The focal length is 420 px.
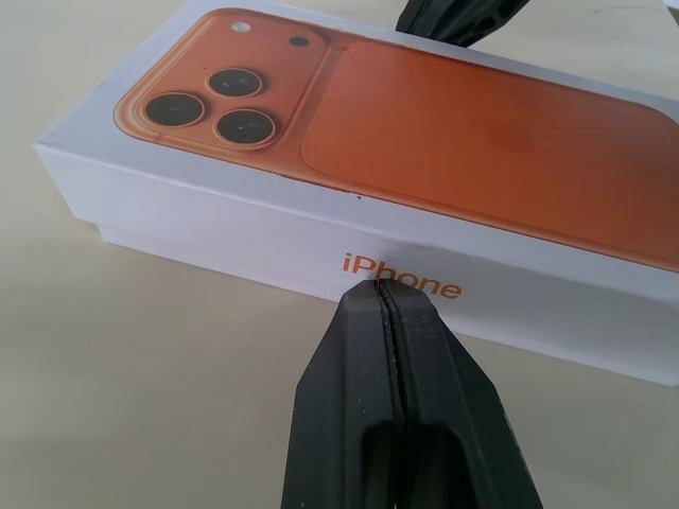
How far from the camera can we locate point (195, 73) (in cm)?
11.4

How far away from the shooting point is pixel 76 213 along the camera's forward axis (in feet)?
0.367

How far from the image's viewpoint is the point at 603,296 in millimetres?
91

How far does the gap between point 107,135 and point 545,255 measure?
4.03 inches

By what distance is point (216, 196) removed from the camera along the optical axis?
0.298 feet

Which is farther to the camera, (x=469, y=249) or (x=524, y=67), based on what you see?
(x=524, y=67)

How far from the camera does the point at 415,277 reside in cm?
9.8

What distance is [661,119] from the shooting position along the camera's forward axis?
0.439 feet

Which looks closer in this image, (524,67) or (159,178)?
(159,178)

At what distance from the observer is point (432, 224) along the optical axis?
0.296 ft

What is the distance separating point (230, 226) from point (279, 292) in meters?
0.027

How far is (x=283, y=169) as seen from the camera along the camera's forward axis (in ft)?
0.312

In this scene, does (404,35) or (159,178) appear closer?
(159,178)

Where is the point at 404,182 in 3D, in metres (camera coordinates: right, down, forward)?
(0.015, -0.017, 0.096)

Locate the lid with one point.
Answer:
(446,139)

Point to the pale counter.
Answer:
[139, 362]

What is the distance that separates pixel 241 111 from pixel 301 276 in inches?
1.76

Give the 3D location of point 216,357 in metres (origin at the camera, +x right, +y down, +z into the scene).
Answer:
(-0.032, 0.026, 0.108)

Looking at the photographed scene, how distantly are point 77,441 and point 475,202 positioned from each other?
4.14 inches
